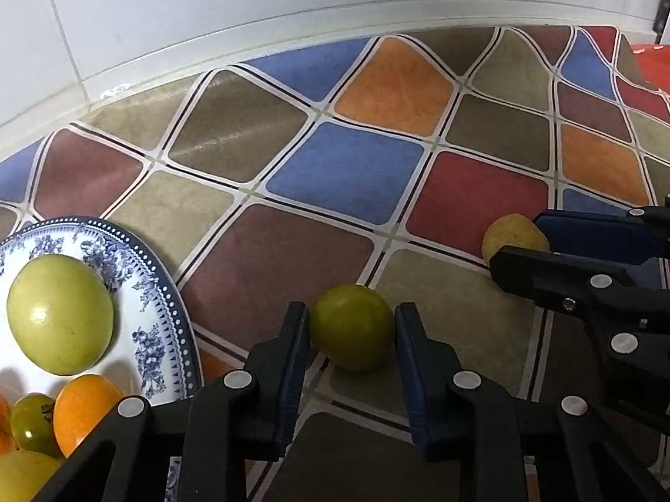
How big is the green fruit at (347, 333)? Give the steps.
Actual size ≈ 2.5 cm
Edges: (328, 357), (379, 295)
Size in the image = √((379 − 328)² + (357 − 295)²) = 80 px
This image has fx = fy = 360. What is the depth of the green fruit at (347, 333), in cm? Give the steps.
Distance from the camera = focal length × actual size / size in the image = 360 × 2.5 / 80 = 11.2 cm
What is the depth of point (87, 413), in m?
0.08
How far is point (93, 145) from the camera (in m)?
0.17
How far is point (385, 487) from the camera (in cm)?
9.3
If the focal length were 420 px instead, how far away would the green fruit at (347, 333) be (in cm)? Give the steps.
Distance from the camera = focal length × actual size / size in the image = 420 × 2.5 / 80 = 13.1 cm
